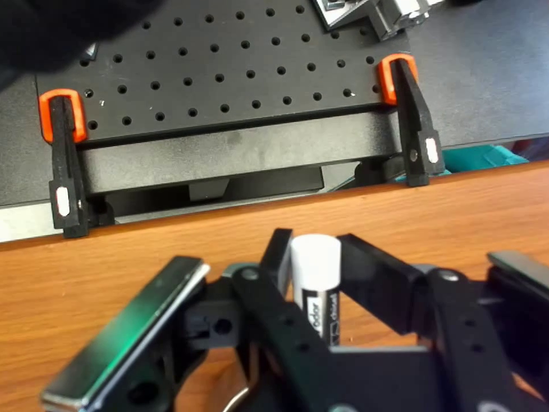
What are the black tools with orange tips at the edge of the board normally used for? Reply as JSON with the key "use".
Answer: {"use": "clamping things firmly in place"}
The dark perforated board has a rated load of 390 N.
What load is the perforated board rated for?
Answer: The perforated board is rated for a load of 390 N.
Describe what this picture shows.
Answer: A black gripper holds a white-capped cylindrical object above a wood-grain surface, with a dark perforated board held by two black and orange clamps beyond it.
How far away does the marker at (317, 266) sit from the point where this was shot? Use a full sentence.
Answer: The z-distance from the camera to the marker at (317, 266) is 14.9cm.
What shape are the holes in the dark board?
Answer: Round
